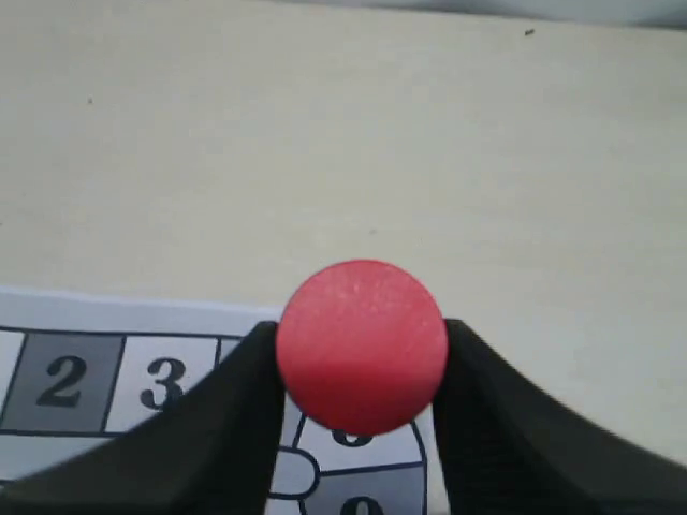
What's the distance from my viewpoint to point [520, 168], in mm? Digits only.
306
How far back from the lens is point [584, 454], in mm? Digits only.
65
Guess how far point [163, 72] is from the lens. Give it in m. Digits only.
0.32
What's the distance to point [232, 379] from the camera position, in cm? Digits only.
9
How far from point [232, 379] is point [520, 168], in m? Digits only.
0.26
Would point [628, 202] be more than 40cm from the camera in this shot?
no
